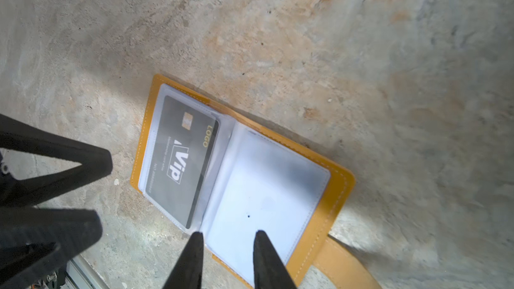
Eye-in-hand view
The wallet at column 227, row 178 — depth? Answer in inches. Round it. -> 6in, roughly.
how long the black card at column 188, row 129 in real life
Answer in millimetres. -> 91mm or so.
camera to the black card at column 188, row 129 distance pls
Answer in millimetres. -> 172mm or so.
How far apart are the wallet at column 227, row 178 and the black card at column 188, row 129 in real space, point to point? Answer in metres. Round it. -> About 0.05m, straight-line.
